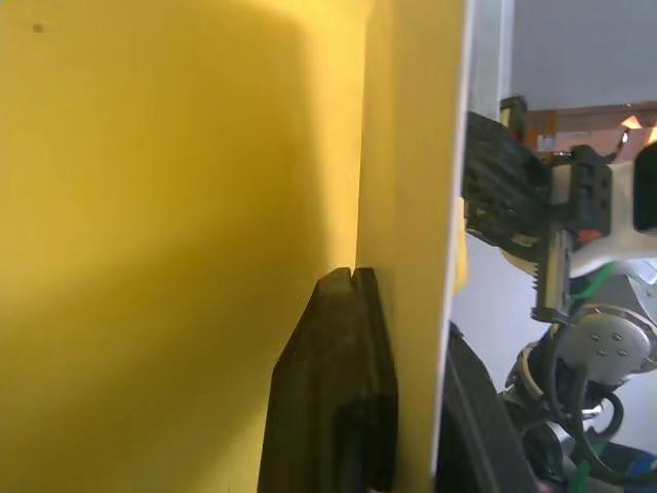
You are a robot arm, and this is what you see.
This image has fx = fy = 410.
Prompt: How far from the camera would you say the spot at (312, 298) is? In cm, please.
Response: 7.3

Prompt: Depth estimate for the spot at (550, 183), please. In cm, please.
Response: 18.0

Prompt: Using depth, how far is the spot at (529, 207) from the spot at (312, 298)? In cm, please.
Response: 13.9

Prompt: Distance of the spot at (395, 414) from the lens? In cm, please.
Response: 5.9

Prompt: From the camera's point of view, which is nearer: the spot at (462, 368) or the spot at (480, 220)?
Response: spot at (462, 368)

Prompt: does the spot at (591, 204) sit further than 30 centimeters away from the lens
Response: Nope

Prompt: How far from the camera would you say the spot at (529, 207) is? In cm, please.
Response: 17.6

